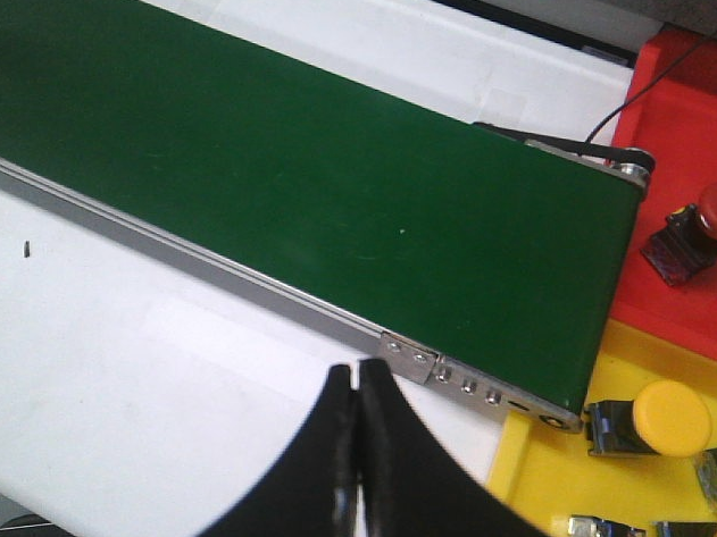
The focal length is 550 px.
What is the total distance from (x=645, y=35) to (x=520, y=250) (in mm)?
248

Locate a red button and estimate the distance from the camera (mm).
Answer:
(689, 237), 350 mm

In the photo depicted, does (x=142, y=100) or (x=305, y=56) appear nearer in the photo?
(x=142, y=100)

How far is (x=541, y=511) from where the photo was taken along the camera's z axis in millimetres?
334

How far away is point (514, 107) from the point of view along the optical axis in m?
0.448

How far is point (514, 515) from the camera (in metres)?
0.065

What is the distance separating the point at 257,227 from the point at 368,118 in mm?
102

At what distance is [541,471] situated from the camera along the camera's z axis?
341 millimetres

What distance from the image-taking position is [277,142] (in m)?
0.351

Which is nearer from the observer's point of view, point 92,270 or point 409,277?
point 409,277

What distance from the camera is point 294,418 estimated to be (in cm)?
35.8

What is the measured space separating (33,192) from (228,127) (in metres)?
0.169

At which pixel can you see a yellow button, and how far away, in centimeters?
(658, 420), 27.8 centimeters

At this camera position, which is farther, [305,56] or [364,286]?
[305,56]

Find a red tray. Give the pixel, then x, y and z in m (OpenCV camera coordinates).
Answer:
[675,131], at (0.249, -0.108, 0.437)

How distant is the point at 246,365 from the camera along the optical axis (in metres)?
0.370

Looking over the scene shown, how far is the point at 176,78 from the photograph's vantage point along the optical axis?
14.56 inches

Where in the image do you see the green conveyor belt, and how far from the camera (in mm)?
(313, 165), 345 mm

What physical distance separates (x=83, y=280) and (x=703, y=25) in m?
0.475

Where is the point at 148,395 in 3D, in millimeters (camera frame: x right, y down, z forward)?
(-135, 81, 362)

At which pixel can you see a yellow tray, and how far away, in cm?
(539, 472), 34.1 cm

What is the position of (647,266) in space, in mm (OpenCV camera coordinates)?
(201, -2, 390)
